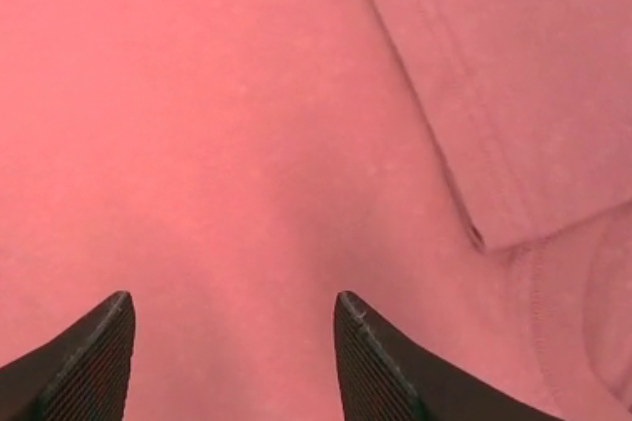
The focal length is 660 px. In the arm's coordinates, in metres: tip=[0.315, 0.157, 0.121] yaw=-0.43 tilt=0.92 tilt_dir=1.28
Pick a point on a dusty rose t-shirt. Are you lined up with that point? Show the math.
Dusty rose t-shirt: at (139, 55)
Spot straight below the gripper: (285, 283)
Error right in the image ≈ -0.060 m
Error up in the image ≈ 0.091 m
Image right, in the arm's axes = (cos(yaw), sin(yaw)) = (cos(-0.43), sin(-0.43)) = (0.909, -0.417)
Image up, in the arm's axes = (-sin(yaw), cos(yaw)) = (0.417, 0.909)
Move = error right × image right + error up × image up = -0.060 × (0.909, -0.417) + 0.091 × (0.417, 0.909) = (-0.017, 0.108) m
New position = tip + move = (0.315, 0.157) + (-0.017, 0.108) = (0.298, 0.265) m
Distance to move = √((-0.017)² + 0.108²) = 0.109 m
Lined up (within 0.02 m)? 0.109 ≥ 0.02, so no
